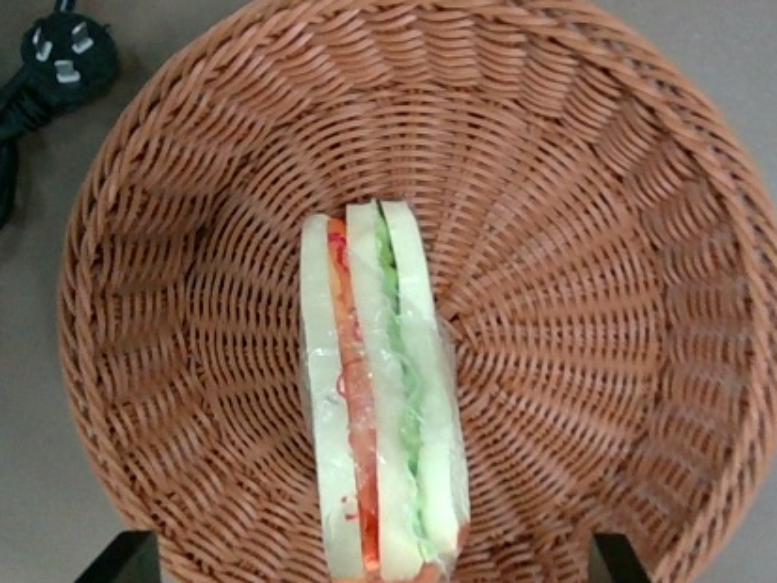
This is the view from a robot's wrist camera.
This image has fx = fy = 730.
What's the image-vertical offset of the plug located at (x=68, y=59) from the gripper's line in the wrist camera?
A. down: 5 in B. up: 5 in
B
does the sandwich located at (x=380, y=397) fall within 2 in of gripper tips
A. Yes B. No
B
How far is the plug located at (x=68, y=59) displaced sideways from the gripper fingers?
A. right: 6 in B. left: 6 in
B
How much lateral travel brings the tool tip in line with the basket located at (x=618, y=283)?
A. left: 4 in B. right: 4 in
B
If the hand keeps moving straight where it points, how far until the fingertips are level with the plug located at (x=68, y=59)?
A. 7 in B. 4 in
A
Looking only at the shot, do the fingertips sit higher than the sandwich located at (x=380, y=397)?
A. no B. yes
A
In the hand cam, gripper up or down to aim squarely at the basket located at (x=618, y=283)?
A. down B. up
B
